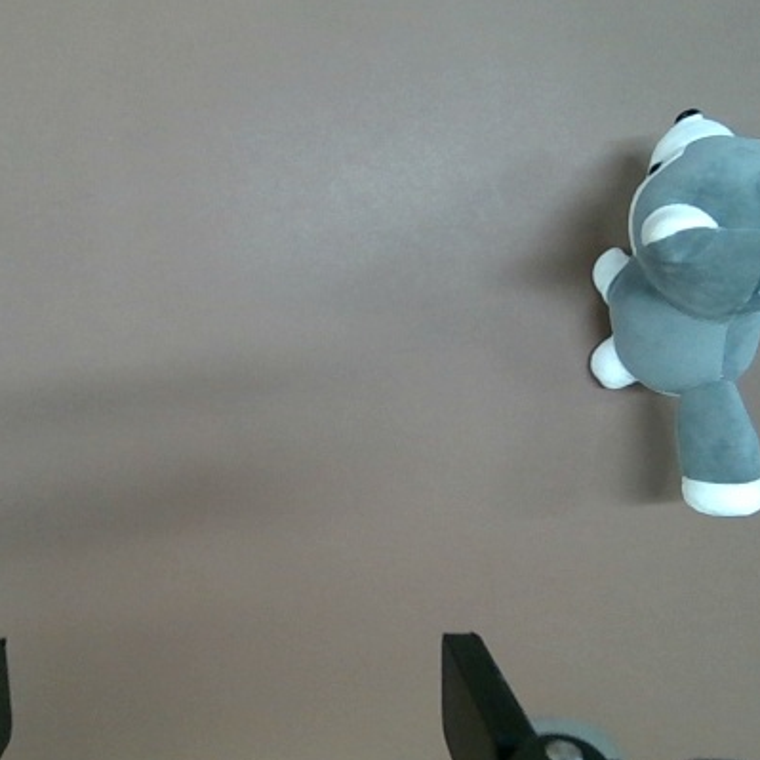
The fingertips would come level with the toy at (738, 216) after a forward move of 283 millimetres.
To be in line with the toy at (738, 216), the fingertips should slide 288 millimetres right.
